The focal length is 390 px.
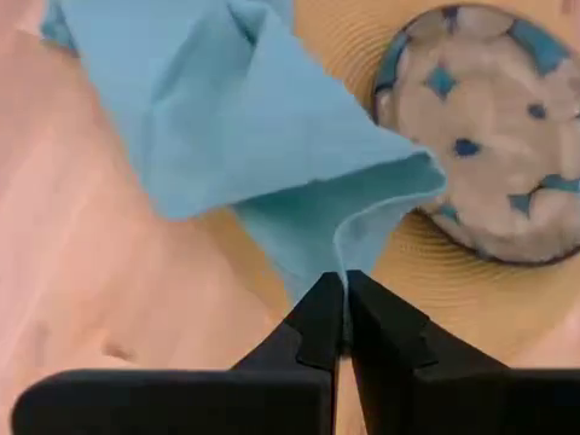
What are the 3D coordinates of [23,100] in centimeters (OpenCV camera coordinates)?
(-16.6, -7.3, 25.0)

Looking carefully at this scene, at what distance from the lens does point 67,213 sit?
0.240 meters

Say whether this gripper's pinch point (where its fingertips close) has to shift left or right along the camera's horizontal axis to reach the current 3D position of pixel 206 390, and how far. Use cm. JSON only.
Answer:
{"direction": "left", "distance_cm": 2.2}

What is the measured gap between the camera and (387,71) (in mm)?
278

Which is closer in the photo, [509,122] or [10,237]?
[10,237]

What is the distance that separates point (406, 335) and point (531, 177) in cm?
28.8

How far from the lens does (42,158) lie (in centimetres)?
24.4

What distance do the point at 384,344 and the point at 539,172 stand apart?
0.978ft

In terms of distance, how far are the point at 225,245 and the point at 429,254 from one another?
143mm

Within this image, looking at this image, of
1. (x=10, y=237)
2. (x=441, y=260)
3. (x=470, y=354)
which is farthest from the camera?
(x=441, y=260)

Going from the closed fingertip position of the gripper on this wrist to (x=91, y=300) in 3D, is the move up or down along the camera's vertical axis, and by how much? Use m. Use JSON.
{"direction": "down", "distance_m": 0.028}

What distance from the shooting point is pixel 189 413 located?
0.035 metres

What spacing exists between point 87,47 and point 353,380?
267mm

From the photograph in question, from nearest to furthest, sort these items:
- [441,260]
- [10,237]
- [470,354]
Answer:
[470,354] < [10,237] < [441,260]

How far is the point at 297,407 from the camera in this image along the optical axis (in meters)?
0.035

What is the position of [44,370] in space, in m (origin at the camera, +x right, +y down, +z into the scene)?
(-0.136, 0.085, 0.220)

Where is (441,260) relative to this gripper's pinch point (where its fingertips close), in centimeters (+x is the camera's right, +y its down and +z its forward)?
(9.4, 1.1, 16.6)

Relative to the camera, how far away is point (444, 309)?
0.267 meters

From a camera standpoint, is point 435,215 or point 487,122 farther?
point 487,122

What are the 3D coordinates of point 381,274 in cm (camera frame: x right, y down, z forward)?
(6.2, 3.9, 26.5)

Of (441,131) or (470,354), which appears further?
(441,131)

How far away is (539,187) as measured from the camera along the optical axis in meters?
0.294

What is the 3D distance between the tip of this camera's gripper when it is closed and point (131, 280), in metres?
0.170

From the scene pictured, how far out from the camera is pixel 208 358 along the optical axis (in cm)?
23.6

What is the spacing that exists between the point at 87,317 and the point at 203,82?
0.152 meters

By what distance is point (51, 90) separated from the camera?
255mm

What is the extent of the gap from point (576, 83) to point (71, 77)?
1.264 feet
